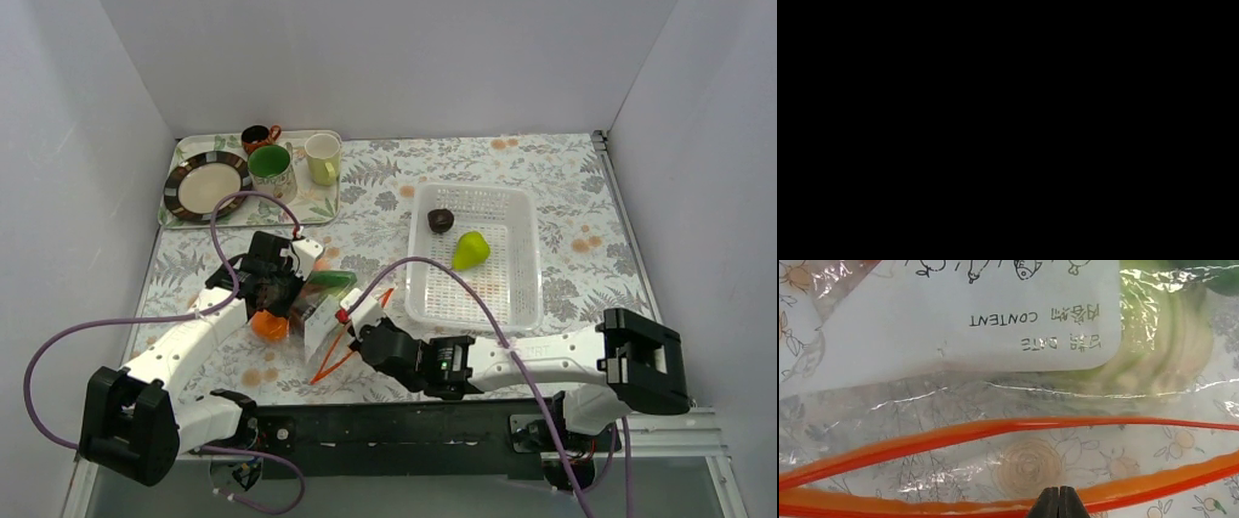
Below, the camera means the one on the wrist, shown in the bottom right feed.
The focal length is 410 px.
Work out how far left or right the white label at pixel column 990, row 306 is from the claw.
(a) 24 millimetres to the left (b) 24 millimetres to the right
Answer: a
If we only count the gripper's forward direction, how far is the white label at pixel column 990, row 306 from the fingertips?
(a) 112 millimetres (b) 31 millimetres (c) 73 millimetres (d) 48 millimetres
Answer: d
